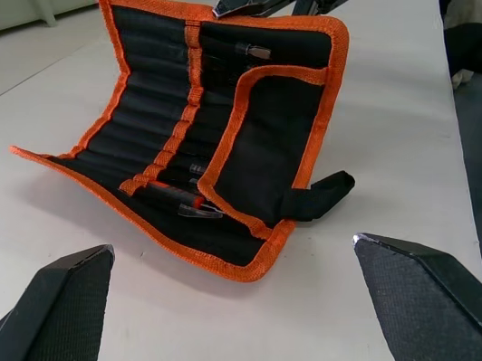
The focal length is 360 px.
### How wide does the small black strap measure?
About 20 mm.

